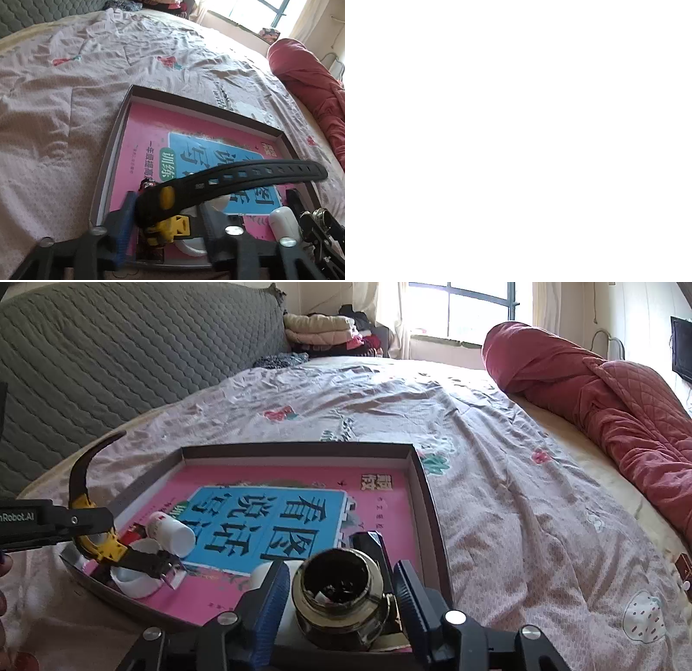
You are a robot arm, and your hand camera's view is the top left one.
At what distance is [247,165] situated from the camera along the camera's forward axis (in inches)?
3.49

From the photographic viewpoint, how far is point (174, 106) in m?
0.28

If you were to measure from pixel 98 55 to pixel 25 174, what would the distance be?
30.9 centimetres

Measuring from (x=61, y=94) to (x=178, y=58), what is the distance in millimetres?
353

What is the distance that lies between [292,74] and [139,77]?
94.2cm

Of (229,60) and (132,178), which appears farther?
(229,60)

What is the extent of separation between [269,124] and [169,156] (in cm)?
32.7

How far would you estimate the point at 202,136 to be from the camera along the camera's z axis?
0.27 m

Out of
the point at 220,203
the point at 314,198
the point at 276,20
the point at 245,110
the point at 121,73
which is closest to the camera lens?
the point at 220,203

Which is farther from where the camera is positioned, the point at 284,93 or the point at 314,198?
the point at 284,93

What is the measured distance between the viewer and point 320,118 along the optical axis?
704 mm

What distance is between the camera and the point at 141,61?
393 millimetres

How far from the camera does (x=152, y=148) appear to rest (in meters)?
0.22

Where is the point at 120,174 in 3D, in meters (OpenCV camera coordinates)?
(-0.053, 0.035, 0.175)

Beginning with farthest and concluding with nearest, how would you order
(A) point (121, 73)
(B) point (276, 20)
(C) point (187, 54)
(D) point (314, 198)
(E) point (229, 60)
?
(B) point (276, 20) > (E) point (229, 60) > (C) point (187, 54) > (A) point (121, 73) > (D) point (314, 198)

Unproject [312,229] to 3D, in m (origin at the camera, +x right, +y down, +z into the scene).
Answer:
(0.172, 0.105, 0.151)

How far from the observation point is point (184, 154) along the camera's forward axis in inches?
8.96

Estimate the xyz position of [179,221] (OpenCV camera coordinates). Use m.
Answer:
(0.005, 0.059, 0.124)

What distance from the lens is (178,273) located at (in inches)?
4.83

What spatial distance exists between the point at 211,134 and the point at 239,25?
289.8cm

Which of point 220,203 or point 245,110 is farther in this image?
point 245,110

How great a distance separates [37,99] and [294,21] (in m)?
3.43

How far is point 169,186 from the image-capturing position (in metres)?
0.09
